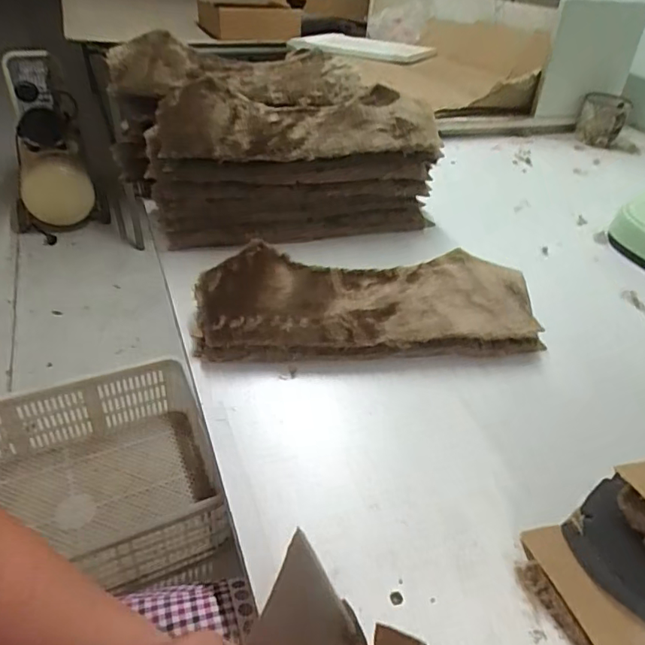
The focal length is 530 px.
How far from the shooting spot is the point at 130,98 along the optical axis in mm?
677

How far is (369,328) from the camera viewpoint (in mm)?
522

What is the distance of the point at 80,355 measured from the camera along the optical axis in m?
1.522

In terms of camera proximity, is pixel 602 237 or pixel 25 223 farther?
pixel 25 223

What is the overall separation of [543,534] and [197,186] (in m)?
0.502

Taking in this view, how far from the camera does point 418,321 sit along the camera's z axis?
528 mm

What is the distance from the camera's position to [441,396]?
0.494 meters

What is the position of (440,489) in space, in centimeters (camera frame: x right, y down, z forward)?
(9.4, 13.3, 42.2)

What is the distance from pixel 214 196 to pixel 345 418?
325 mm

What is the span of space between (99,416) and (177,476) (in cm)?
23.4

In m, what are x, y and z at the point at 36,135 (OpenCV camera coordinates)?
(-0.908, -0.593, 1.686)

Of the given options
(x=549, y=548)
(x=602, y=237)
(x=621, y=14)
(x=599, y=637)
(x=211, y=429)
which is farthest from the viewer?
(x=621, y=14)

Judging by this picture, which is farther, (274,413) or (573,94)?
(573,94)

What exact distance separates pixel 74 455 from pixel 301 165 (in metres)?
0.938

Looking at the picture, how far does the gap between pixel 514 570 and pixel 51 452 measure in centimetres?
113.8

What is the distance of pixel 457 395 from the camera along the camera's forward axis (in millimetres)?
498

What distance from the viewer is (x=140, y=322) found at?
1.584 meters

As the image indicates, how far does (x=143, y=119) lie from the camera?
676 mm

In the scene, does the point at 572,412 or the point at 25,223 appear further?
the point at 25,223

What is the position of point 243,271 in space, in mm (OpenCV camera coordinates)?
(-80, -52, 541)

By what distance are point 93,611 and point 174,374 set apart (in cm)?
104.6

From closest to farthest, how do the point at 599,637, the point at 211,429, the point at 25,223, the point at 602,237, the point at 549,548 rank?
1. the point at 599,637
2. the point at 549,548
3. the point at 211,429
4. the point at 602,237
5. the point at 25,223

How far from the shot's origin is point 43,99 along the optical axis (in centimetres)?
157.1
